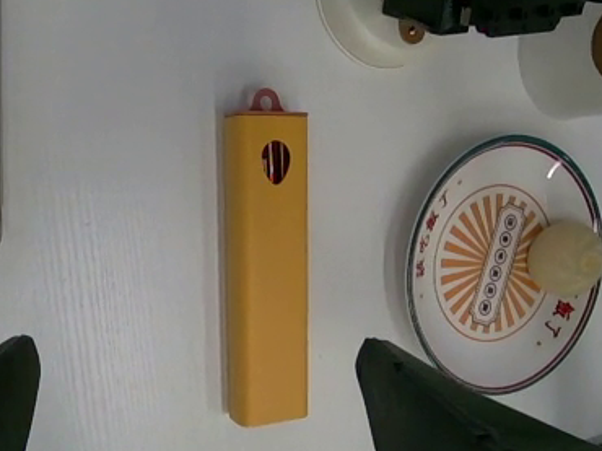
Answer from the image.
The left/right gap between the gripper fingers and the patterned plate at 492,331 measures 0.226 meters to the right.
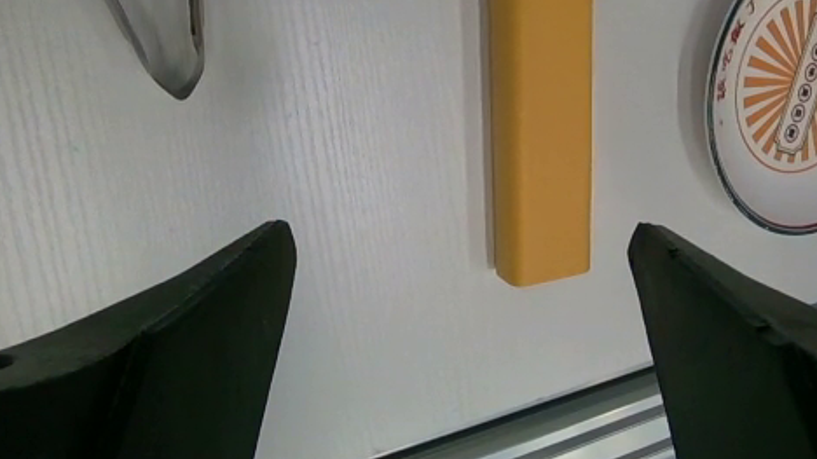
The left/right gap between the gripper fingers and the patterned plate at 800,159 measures 0.223 meters to the right.
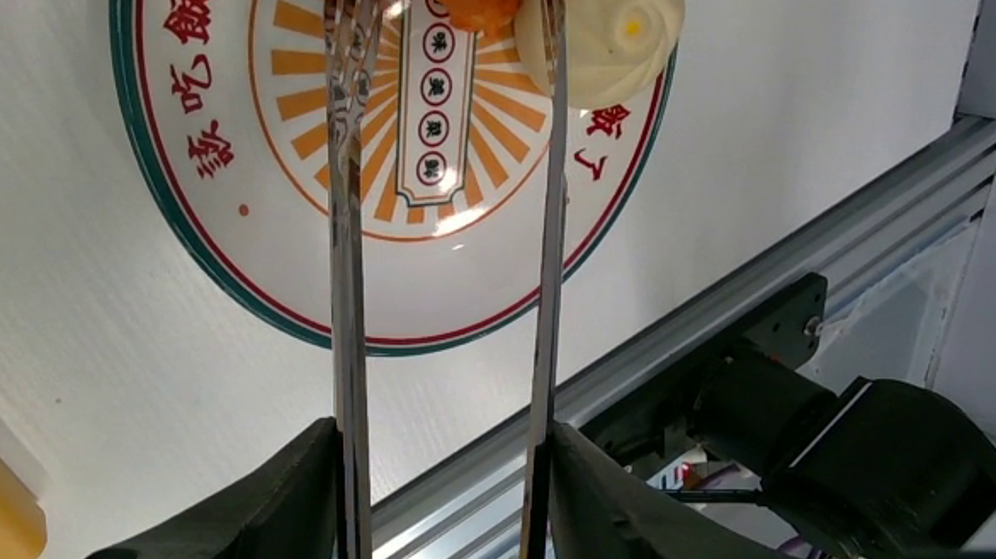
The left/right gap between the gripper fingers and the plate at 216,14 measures 0.064 meters to the left.
